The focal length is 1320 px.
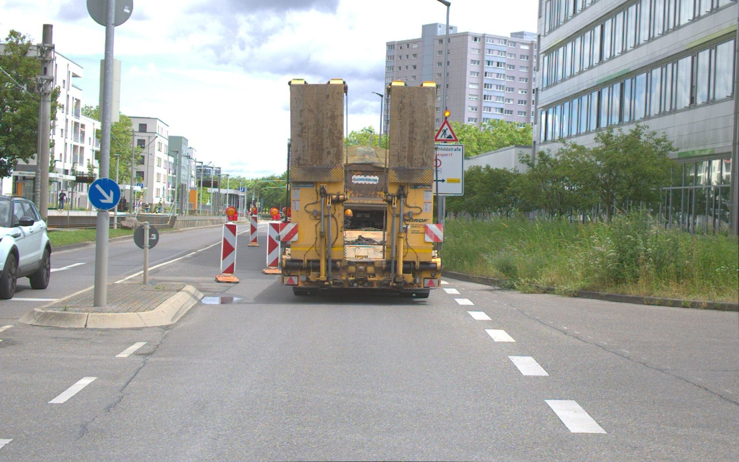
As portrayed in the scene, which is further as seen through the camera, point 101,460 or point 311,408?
point 311,408

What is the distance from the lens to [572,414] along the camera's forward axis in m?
10.1

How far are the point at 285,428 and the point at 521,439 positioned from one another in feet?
5.29

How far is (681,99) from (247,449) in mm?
46310

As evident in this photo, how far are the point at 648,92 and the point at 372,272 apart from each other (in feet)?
131

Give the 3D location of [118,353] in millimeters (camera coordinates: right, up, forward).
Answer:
(-2558, -1300, 13558)

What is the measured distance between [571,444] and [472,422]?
3.22ft

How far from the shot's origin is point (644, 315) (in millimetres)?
19761

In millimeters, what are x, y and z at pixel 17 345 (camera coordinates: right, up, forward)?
(-3746, -1266, 14157)

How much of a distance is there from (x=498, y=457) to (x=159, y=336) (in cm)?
777

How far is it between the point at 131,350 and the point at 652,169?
21.9 m

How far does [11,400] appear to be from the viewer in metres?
10.1

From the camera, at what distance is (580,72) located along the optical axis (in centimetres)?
7157

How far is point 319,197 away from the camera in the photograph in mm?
20282

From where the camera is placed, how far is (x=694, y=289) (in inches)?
844

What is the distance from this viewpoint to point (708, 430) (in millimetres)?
9411

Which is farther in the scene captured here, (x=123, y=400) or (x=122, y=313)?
(x=122, y=313)

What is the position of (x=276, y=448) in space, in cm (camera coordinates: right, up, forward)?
(-57, -140, 836)

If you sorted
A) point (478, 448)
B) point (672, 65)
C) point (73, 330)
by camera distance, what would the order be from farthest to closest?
point (672, 65), point (73, 330), point (478, 448)

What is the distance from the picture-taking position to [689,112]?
51772 mm

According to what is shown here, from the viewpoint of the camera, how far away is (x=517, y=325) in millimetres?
17674

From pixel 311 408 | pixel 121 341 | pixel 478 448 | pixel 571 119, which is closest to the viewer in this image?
pixel 478 448

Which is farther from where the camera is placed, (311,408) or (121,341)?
(121,341)
